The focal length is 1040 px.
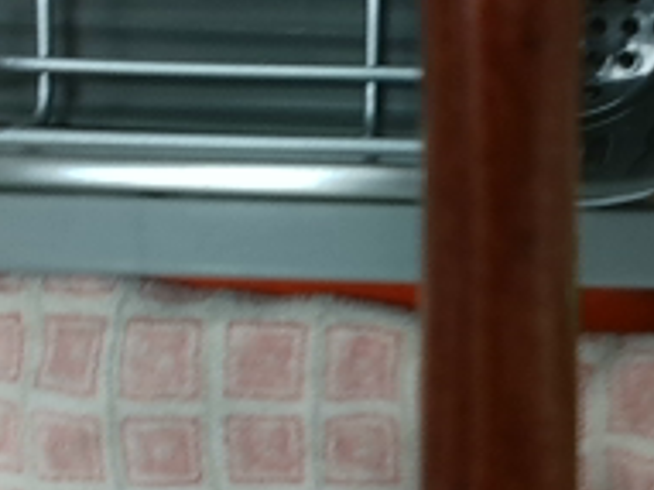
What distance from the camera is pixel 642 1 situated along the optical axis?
0.261 meters

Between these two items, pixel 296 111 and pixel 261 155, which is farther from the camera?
pixel 296 111

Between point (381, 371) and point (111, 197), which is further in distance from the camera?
point (381, 371)

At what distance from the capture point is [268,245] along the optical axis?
21.0 centimetres

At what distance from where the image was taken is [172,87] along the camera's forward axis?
0.950 feet

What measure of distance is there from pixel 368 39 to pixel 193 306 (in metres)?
0.088

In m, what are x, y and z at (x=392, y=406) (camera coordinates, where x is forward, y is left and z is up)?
(0.237, -0.015, -0.036)

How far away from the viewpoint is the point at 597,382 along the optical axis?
220 millimetres

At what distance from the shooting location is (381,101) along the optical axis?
0.924 ft

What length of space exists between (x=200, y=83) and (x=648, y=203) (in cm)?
13.3

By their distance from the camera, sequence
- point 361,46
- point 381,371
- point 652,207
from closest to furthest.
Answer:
point 652,207
point 381,371
point 361,46

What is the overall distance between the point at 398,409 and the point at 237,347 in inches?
1.53

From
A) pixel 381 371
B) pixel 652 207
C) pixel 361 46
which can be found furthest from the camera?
pixel 361 46

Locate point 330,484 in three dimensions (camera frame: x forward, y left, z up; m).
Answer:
(0.244, -0.001, -0.056)

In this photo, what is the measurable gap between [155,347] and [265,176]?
0.052 meters

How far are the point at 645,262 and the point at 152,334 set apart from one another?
0.108 meters

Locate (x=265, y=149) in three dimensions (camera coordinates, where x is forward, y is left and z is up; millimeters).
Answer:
(243, 14, 22)

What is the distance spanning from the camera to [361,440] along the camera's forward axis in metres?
0.241

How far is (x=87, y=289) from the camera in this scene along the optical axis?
0.799 feet

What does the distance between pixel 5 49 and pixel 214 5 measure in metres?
0.058

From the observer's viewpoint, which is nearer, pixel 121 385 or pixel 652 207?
pixel 652 207

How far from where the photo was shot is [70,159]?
0.692 ft

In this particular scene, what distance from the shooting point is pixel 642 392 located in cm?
21.6
